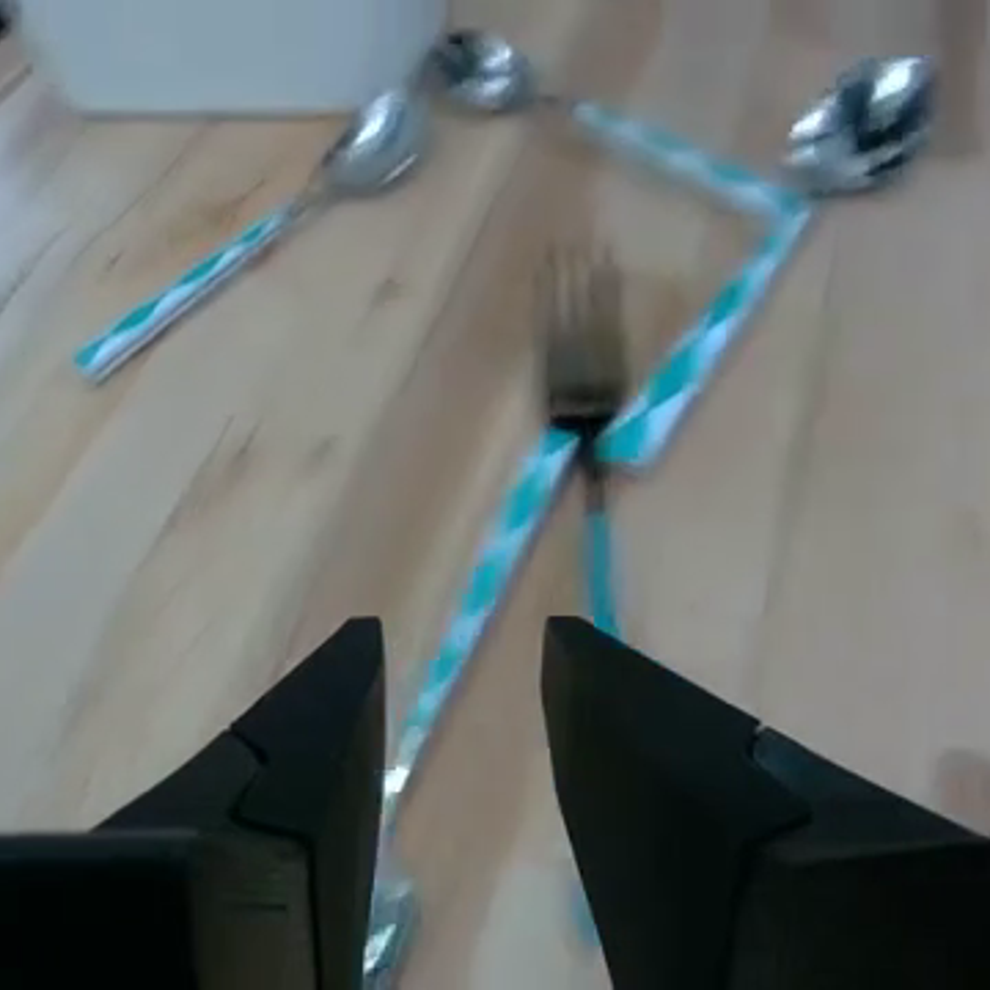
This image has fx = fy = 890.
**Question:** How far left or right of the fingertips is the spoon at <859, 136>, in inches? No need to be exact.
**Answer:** Right 6 inches

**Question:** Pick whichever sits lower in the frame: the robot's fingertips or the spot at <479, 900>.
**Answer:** The spot at <479, 900>

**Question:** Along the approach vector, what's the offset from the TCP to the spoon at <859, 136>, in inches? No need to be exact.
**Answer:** Approximately 9 inches

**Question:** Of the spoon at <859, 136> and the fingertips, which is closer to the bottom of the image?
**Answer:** The fingertips

